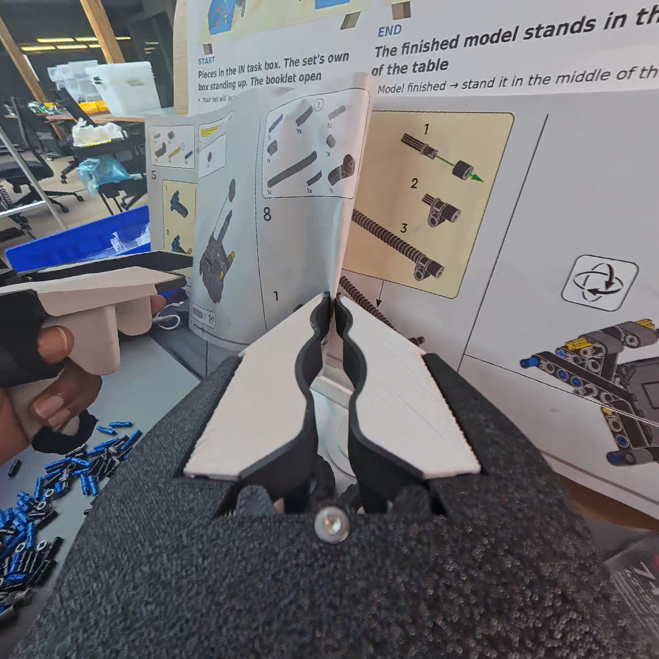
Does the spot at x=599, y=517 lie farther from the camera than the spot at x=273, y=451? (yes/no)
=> yes
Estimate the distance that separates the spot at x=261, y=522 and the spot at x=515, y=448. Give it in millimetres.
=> 55 mm or so.
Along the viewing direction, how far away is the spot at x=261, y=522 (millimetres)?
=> Approximately 52 mm.
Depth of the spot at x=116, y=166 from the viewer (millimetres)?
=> Close to 2366 mm.
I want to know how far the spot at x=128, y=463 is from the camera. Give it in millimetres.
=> 66 mm.
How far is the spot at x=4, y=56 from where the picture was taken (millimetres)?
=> Roughly 5004 mm.
